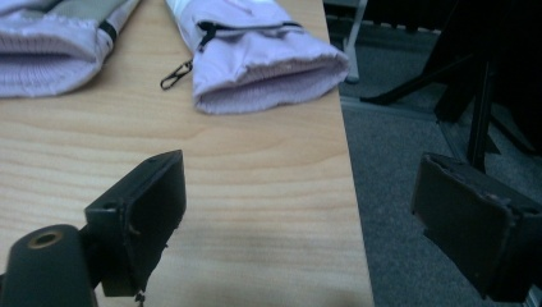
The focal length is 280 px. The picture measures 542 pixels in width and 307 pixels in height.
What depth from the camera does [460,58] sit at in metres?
1.109

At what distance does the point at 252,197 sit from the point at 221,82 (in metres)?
0.076

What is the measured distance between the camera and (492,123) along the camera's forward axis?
130.1cm

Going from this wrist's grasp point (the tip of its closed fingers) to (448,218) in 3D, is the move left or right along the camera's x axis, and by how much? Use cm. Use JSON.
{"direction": "right", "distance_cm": 4.0}

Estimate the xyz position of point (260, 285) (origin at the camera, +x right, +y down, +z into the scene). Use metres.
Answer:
(-0.004, 0.054, 0.113)

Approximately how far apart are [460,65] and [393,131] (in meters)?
0.355

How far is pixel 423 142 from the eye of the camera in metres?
1.181

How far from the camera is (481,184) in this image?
2.71 inches

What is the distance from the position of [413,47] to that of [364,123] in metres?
0.987

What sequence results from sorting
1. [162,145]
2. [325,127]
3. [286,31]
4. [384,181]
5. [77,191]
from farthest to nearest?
[384,181] > [286,31] > [325,127] > [162,145] > [77,191]

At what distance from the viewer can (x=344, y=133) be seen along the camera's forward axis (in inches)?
7.44

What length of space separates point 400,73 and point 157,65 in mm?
1622

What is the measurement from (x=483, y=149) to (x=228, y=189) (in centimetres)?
122.2

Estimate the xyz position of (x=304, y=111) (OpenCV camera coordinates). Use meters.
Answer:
(0.025, -0.030, 0.200)

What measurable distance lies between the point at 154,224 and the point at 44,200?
101 mm

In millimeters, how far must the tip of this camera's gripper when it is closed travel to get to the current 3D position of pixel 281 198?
36

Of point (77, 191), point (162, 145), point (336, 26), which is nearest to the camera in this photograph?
point (77, 191)

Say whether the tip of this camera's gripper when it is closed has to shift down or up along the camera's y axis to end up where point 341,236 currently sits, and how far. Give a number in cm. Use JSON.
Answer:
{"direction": "down", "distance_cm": 3.3}

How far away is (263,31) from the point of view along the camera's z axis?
0.706ft

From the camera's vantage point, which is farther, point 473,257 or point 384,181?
point 384,181

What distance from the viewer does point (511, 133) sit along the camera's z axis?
1.239 m

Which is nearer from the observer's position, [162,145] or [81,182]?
[81,182]

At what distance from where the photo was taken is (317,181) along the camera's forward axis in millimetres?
156

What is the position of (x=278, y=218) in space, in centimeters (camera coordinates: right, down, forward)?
(0.4, 3.2, 13.6)

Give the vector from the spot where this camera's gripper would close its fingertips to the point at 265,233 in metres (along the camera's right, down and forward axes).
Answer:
(-0.011, 0.031, 0.017)

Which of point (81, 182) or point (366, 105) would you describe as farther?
point (366, 105)

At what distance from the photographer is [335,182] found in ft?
0.512
